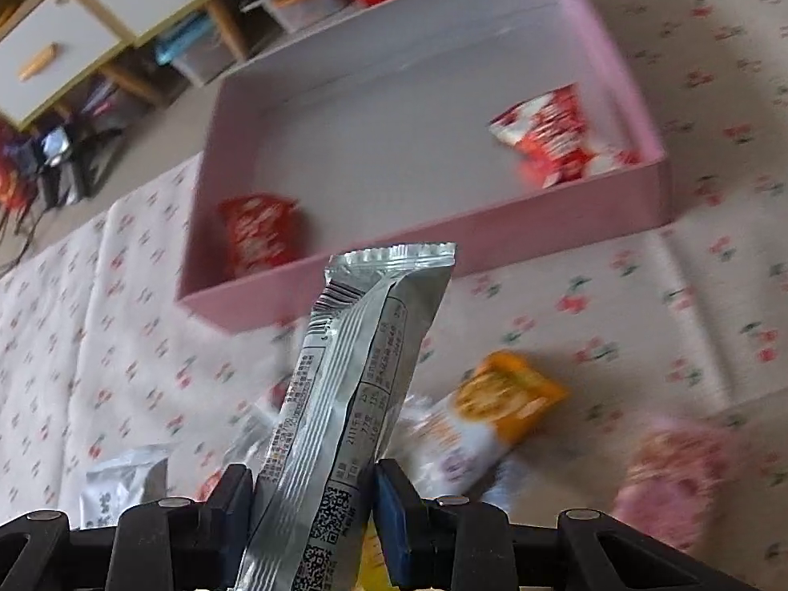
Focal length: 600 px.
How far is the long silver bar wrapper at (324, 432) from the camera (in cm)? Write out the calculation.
True size ≈ 2.3 cm
Edges: (279, 420), (385, 450)
Size in the image = √((385 - 279)² + (450 - 420)²) = 110 px
Distance = focal length · true size / size in the image = 600 · 2.3 / 110 = 12.5 cm
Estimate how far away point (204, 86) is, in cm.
121.3
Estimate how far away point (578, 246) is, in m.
0.256
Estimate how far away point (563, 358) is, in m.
0.241
